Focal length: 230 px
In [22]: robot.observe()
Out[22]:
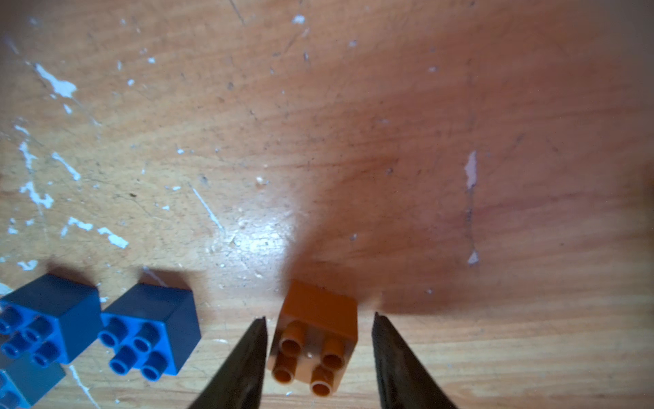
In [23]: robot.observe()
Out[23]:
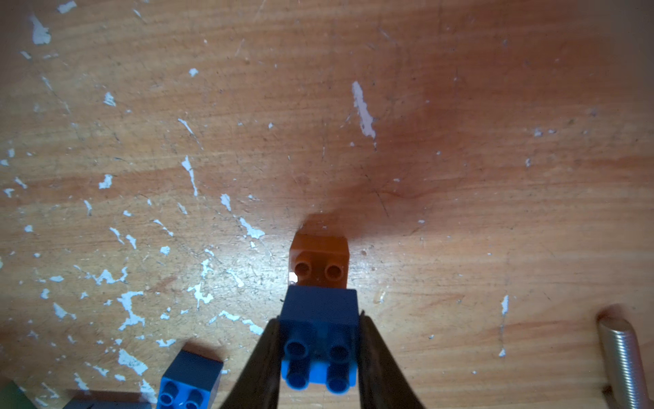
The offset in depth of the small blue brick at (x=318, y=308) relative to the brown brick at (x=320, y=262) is -28 mm.
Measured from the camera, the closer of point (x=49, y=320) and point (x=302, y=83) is point (x=302, y=83).
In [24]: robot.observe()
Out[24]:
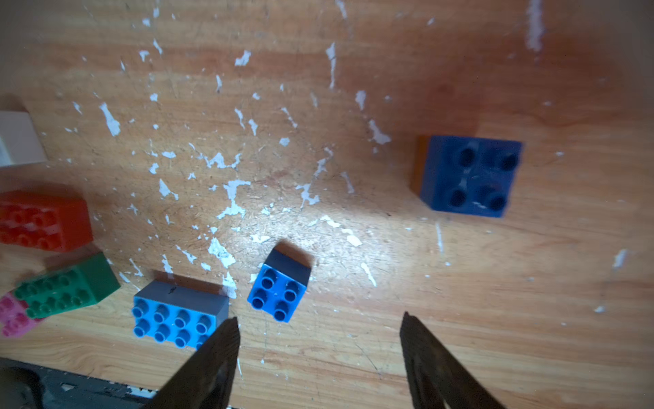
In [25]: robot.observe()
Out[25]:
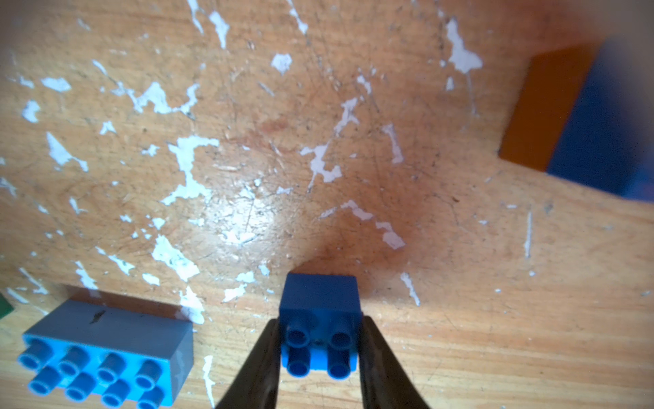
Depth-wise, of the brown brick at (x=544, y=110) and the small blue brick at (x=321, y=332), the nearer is the brown brick.
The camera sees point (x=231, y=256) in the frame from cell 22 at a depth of 107 mm.
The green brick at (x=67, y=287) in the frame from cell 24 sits 169 mm from the camera.
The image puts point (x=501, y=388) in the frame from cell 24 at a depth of 171 mm.
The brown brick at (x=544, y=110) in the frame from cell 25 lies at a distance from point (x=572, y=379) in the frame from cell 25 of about 142 mm.
